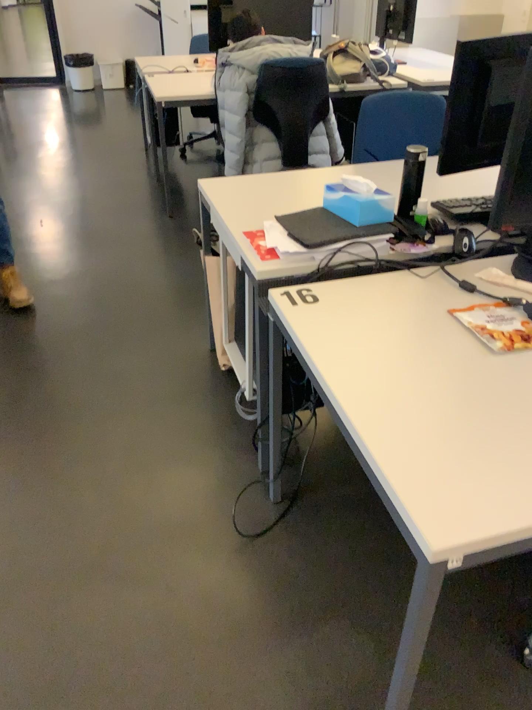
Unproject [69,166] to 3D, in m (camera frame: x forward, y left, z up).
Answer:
(4.78, 1.58, 1.46)

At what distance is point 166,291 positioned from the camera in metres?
3.01

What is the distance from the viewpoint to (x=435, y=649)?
4.70ft

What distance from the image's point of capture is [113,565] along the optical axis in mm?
1643

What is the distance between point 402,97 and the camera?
2414 mm

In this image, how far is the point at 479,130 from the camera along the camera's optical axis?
5.34 feet

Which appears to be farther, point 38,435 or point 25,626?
point 38,435

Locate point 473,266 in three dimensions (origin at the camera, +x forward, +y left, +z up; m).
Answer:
(1.56, -0.55, 0.21)

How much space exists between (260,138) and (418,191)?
1914 mm

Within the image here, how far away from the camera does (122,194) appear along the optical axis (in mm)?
4250

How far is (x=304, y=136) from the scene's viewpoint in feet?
10.8

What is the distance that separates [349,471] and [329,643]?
58 cm

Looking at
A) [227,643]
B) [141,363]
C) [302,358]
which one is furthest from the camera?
[141,363]

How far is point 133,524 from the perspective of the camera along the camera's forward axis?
5.80 feet

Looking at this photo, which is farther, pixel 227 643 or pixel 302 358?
pixel 227 643

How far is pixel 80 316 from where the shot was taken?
2814mm

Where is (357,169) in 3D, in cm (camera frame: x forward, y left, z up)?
(217, -34, 65)

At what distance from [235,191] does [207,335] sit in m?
0.77

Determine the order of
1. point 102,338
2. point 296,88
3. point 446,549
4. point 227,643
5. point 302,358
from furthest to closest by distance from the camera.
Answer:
point 296,88, point 102,338, point 227,643, point 302,358, point 446,549

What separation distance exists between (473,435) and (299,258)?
0.71m

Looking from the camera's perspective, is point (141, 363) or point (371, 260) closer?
point (371, 260)

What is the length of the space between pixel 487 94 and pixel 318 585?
1389 millimetres

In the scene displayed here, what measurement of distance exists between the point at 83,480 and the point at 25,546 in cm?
28
